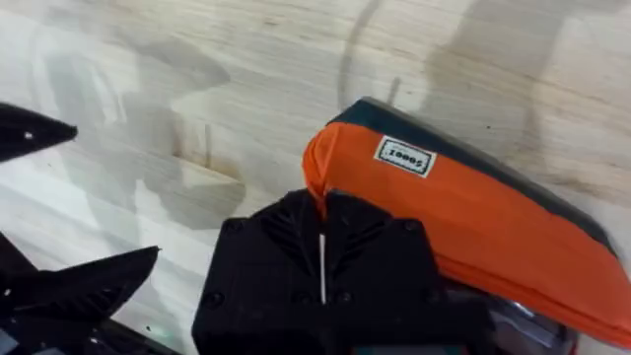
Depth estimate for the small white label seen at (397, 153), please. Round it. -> Roughly 24cm.
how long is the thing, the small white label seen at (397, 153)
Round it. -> Roughly 4cm.
